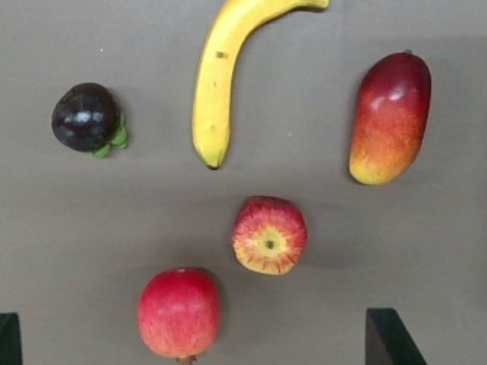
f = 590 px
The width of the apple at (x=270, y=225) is 0.064 m.
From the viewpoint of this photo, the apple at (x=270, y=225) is 0.503 m away.
